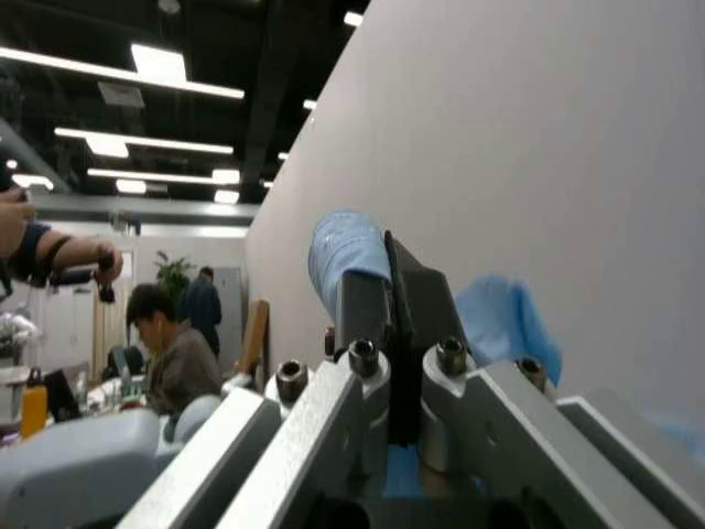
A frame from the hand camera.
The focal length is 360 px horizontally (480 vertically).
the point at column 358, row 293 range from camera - 11.9 centimeters
